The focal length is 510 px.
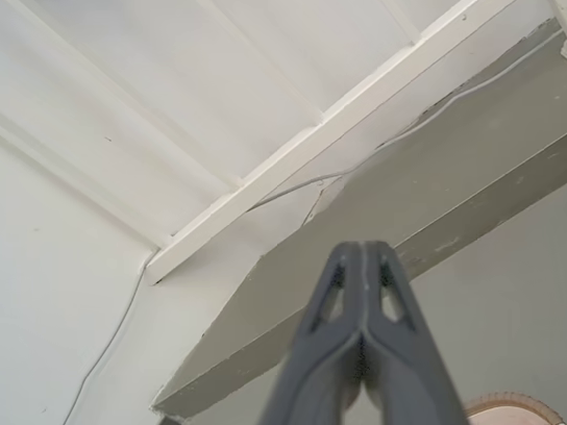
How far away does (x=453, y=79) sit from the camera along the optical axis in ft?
3.14

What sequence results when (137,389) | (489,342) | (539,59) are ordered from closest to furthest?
(489,342)
(539,59)
(137,389)

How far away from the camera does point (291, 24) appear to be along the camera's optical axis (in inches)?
38.25

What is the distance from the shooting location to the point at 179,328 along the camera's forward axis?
1.05 m

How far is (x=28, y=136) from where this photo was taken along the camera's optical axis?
34.70 inches

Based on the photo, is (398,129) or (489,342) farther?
(398,129)

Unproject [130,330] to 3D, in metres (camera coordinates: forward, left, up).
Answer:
(1.005, 0.287, -0.226)

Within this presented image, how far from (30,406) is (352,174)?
71.9cm

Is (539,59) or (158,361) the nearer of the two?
(539,59)

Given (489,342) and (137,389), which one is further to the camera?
(137,389)

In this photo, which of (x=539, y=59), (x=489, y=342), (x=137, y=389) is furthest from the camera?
(x=137, y=389)

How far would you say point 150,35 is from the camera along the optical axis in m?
1.00

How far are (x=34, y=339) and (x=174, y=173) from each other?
0.38 m

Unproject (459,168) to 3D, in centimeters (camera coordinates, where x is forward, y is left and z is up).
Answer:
(77.8, -27.6, 6.9)

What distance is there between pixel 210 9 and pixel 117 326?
23.67 inches

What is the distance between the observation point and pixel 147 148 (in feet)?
3.31

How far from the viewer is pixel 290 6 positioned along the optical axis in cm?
95.4

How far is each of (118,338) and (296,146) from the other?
1.646 feet

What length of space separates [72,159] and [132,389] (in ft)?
1.46

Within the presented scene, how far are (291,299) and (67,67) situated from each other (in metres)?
0.57

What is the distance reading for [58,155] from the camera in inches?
35.32

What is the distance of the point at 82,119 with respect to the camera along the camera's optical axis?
0.96 meters

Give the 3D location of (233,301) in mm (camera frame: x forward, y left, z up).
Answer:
(1073, 100, -186)
